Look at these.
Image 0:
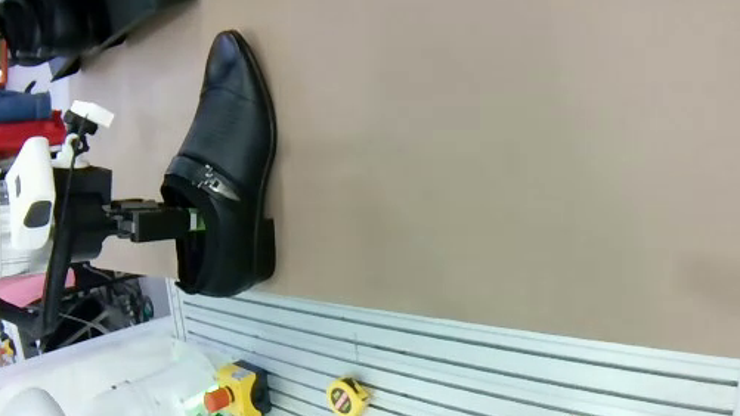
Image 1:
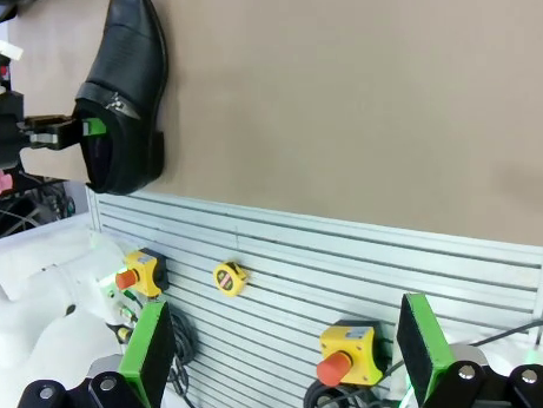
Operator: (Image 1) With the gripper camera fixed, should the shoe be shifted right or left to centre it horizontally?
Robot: right
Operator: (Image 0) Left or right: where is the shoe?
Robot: left
